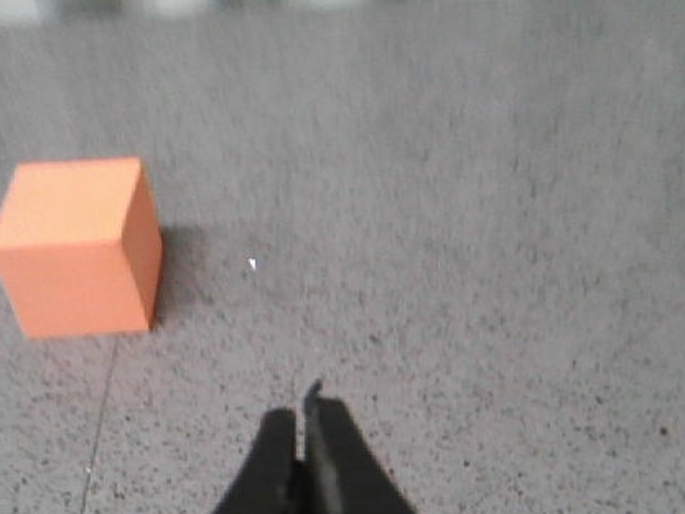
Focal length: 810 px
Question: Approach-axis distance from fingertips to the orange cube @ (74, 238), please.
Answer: 237 millimeters

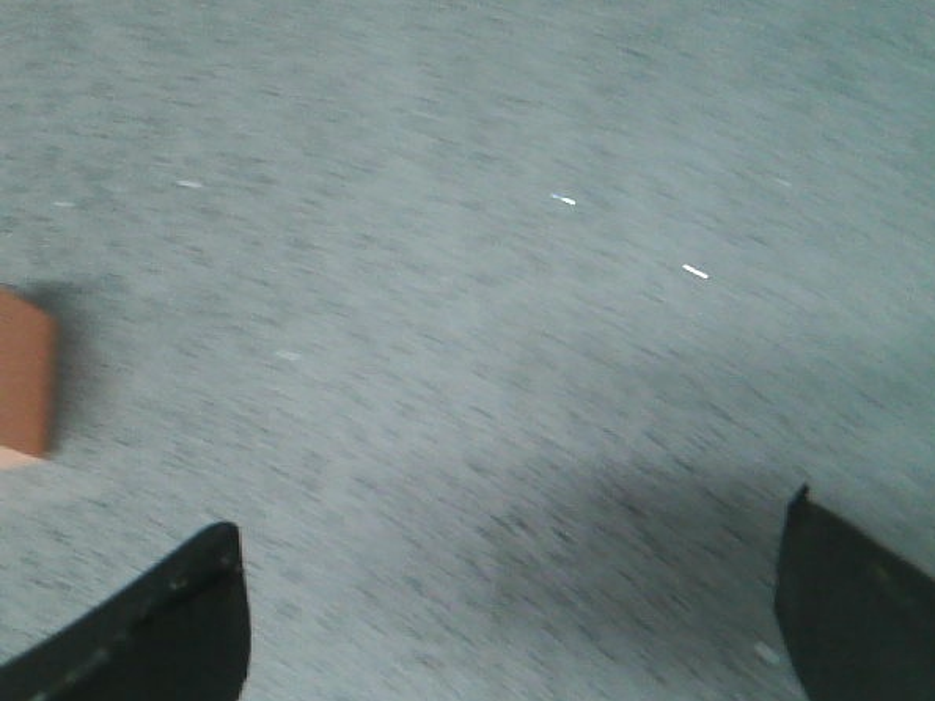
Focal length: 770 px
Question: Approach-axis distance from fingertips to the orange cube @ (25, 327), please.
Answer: 178 millimeters

